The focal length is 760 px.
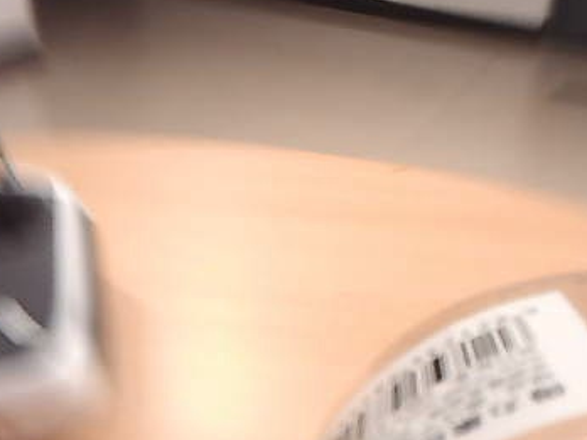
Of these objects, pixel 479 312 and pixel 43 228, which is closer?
pixel 479 312

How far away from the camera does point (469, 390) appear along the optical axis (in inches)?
3.41

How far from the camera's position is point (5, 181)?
0.36 meters

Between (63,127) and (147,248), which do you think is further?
(63,127)

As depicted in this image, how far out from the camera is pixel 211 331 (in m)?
0.36

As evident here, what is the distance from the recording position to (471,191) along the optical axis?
53.0 cm

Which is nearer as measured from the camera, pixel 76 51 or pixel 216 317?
pixel 216 317

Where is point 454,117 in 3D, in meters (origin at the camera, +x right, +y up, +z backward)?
(0.664, 0.424, -3.133)

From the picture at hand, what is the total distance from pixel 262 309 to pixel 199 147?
22.9cm

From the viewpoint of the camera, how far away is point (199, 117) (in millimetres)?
2967

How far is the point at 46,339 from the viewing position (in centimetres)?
28.0

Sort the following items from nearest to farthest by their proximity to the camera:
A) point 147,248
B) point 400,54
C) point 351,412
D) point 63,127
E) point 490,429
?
point 490,429 < point 351,412 < point 147,248 < point 63,127 < point 400,54

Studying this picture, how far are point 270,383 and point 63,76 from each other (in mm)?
3225

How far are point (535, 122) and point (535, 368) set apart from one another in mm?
3242

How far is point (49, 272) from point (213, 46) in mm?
3718

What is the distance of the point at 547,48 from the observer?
4361 mm

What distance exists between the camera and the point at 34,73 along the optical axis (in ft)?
10.93

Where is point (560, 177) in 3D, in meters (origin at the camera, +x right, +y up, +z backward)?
(0.921, 0.146, -2.596)

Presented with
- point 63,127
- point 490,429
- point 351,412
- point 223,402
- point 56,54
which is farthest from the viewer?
point 56,54

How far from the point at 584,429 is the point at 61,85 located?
3.33m

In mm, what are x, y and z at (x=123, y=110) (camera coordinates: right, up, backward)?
(-647, 419, -3002)

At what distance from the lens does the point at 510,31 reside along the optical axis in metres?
4.42

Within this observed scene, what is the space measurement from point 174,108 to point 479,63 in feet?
5.70
